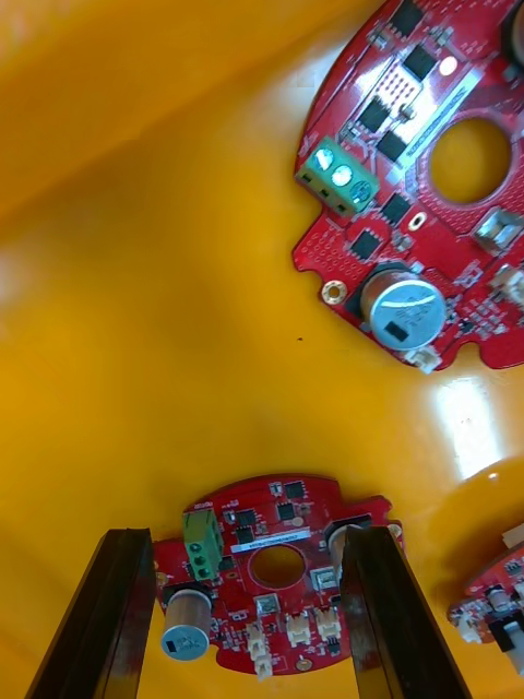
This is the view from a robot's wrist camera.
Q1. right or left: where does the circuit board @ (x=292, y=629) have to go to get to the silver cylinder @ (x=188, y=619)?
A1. left

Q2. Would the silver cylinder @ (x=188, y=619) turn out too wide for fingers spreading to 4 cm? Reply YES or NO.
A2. NO

